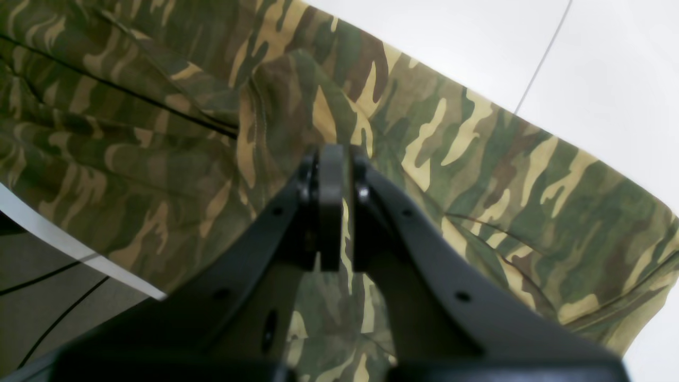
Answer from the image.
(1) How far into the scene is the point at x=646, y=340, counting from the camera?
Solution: Roughly 21.6 cm.
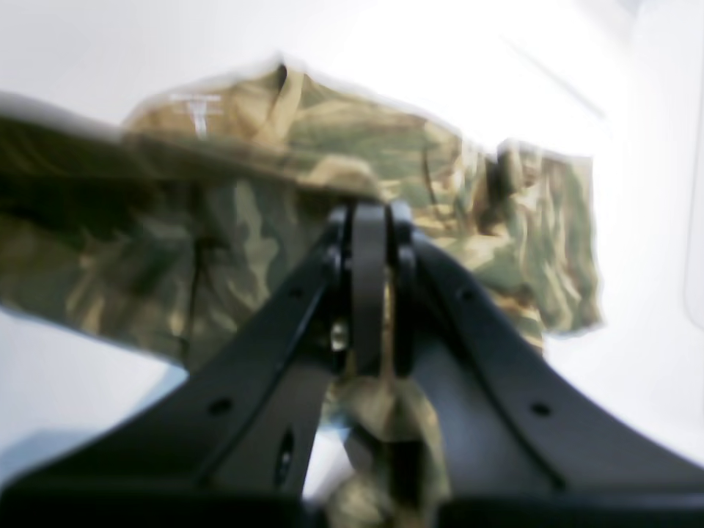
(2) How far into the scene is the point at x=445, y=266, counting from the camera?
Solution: Roughly 9.1 cm.
